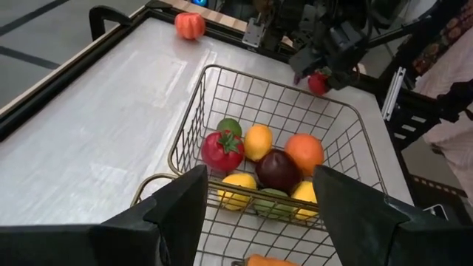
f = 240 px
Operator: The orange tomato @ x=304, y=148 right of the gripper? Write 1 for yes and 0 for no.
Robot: 1
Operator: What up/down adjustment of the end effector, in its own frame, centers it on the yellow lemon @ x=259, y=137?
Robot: Move the gripper 9.3 centimeters down.
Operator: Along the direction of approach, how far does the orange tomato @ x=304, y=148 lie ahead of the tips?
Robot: 28.5 centimeters or so.
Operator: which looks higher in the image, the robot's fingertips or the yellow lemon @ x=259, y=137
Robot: The yellow lemon @ x=259, y=137 is higher in the image.
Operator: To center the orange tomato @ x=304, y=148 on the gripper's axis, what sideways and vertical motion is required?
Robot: It's 10.3 centimeters right and 10.7 centimeters down.
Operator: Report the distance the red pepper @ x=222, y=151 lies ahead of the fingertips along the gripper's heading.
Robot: Close to 23.6 centimeters.
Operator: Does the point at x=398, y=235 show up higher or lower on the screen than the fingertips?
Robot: The point at x=398, y=235 is lower in the picture.
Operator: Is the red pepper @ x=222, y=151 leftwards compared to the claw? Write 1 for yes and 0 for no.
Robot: 1
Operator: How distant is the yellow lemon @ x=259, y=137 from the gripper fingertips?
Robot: About 31.9 centimeters from the yellow lemon @ x=259, y=137.
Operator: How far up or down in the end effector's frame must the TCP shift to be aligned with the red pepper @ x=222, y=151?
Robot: The gripper should go 9.0 centimeters down.
